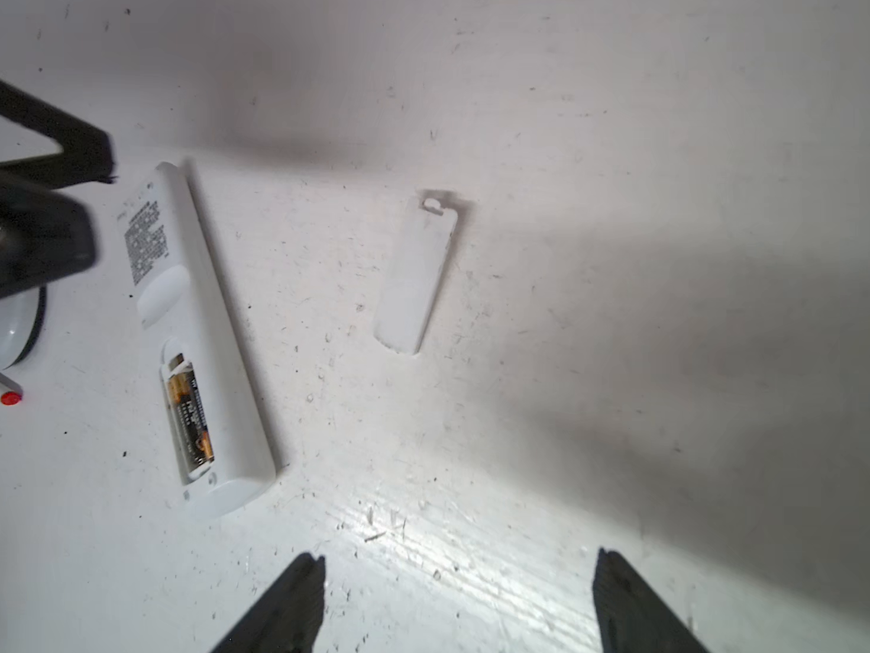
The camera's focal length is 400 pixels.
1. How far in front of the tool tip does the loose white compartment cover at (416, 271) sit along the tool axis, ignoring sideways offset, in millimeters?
Approx. 107 millimeters.
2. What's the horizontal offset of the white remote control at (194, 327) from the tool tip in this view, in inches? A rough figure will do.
For the white remote control at (194, 327): 5 inches to the left.
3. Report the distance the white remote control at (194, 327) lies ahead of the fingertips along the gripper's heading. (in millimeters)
The white remote control at (194, 327): 123 millimeters.
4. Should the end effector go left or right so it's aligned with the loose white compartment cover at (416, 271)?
left
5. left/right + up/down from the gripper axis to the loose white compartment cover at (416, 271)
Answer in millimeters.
The in-plane displacement from the gripper axis to the loose white compartment cover at (416, 271) amounts to 17 millimeters to the left and 36 millimeters up.
